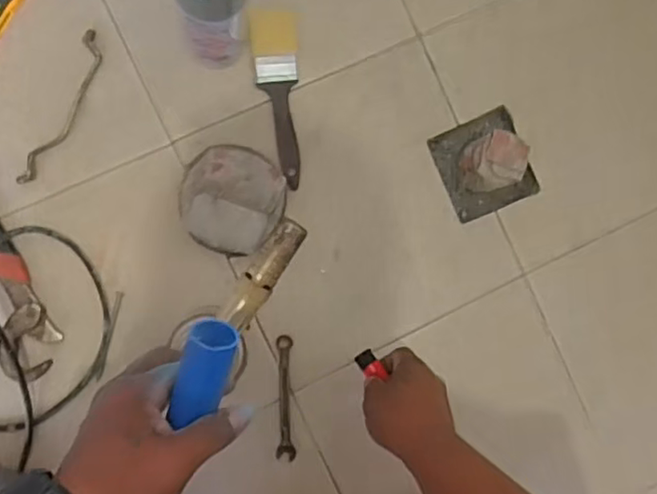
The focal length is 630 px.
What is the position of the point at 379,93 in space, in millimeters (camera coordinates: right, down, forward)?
(57, -173, 706)

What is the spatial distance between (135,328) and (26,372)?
11.5cm

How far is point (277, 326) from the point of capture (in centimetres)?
68.8

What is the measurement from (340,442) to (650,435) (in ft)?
1.245

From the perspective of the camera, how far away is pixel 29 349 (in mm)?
643

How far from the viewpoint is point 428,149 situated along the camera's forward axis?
71.7 centimetres

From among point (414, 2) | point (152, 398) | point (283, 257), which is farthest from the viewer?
point (414, 2)

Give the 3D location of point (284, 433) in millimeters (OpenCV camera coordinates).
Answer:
(-48, 205, 690)

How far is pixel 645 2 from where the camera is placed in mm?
753

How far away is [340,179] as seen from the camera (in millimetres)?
699

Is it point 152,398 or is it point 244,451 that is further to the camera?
point 244,451

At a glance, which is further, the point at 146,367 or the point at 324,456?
the point at 324,456

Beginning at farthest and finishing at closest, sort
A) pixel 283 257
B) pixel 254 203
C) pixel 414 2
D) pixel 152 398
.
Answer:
pixel 414 2, pixel 254 203, pixel 283 257, pixel 152 398

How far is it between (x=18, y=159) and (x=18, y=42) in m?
0.120

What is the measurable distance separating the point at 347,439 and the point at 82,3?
54.7 cm

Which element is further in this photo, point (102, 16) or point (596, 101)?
point (596, 101)

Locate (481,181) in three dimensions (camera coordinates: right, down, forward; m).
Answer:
(0.169, -0.072, 0.690)

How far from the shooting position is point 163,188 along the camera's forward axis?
667 mm

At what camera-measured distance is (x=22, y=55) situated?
25.21 inches

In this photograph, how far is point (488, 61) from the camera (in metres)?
0.750

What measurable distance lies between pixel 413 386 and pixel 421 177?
26.8 cm

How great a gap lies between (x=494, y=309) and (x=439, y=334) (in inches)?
2.83

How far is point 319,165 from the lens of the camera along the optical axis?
69.3 cm
